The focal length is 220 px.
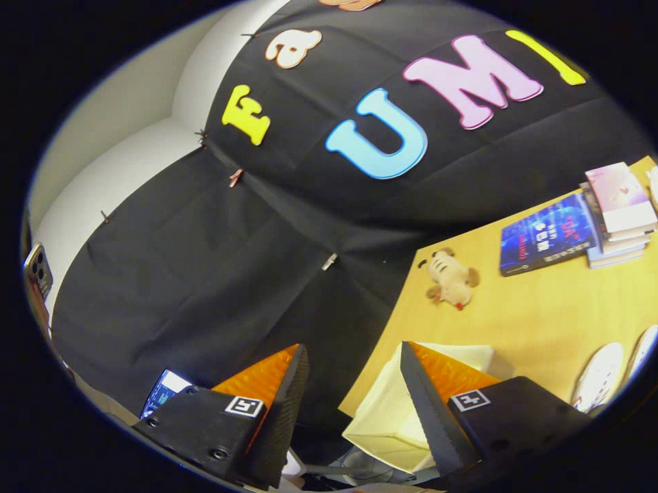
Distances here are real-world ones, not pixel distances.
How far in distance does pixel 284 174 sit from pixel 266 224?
307 mm

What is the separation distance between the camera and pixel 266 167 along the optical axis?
108.8cm

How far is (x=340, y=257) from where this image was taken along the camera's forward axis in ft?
3.923

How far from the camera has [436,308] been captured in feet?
1.911

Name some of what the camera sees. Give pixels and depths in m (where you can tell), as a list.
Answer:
- wooden table (539, 322): 0.272 m
- toy dog (452, 277): 0.541 m
- cream storage box (388, 411): 0.312 m
- books (584, 229)

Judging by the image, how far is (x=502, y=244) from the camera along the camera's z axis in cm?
47.4

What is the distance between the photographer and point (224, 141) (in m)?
1.084

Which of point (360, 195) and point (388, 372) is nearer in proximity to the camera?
point (388, 372)

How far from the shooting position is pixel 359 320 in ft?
3.526

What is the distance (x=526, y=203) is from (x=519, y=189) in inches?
2.46

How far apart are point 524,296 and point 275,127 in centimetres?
111.4

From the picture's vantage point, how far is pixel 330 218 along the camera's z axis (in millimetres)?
1147

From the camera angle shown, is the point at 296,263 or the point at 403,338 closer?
the point at 403,338

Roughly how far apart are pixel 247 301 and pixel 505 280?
962 millimetres

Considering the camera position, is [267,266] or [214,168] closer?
[267,266]

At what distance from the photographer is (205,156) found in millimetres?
1177

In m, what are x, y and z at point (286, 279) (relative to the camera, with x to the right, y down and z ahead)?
(-0.206, 0.175, 1.048)

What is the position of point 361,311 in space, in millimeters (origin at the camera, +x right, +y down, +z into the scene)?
(162, 381, 1102)
